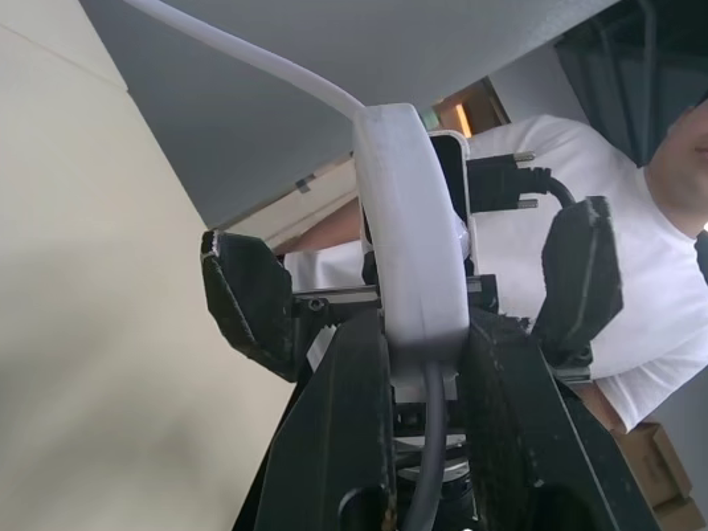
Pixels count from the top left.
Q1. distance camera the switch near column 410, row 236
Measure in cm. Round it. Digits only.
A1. 9

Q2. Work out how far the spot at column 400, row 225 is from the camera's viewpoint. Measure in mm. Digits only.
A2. 90

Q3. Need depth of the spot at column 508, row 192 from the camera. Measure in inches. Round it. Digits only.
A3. 8

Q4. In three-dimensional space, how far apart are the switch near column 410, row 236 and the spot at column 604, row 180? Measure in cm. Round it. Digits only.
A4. 81

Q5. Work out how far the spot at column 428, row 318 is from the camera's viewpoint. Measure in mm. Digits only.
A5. 86

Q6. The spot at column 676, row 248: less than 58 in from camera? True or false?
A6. True

